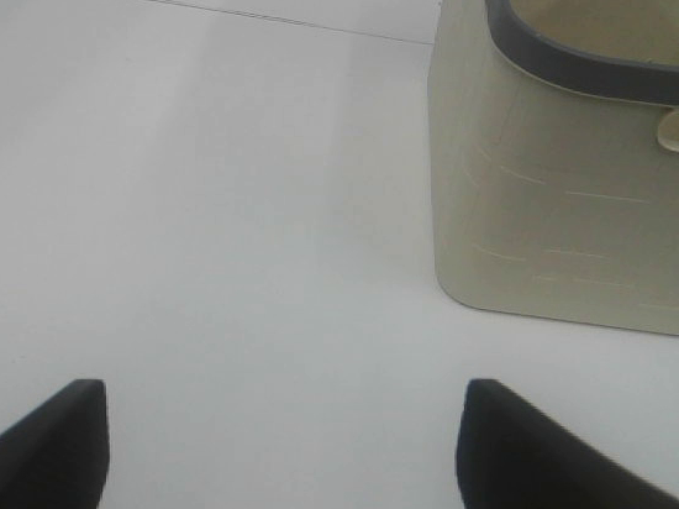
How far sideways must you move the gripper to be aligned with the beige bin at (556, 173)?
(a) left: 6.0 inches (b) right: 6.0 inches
b

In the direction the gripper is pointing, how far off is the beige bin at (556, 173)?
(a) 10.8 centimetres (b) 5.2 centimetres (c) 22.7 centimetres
c

